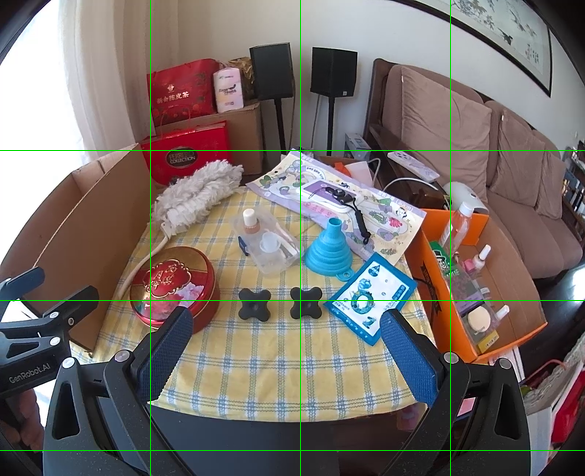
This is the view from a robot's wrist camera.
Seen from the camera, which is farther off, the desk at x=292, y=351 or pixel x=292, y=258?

pixel x=292, y=258

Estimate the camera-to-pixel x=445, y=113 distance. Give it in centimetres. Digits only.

66.0

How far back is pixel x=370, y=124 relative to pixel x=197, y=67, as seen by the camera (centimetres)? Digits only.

42.1

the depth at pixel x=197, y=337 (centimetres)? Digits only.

23.3

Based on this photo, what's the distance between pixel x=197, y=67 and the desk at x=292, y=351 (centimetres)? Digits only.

80.3

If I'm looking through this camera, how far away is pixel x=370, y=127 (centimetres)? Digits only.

91.0

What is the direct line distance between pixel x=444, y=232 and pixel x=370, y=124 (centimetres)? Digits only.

80.5

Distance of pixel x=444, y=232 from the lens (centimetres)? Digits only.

37.1

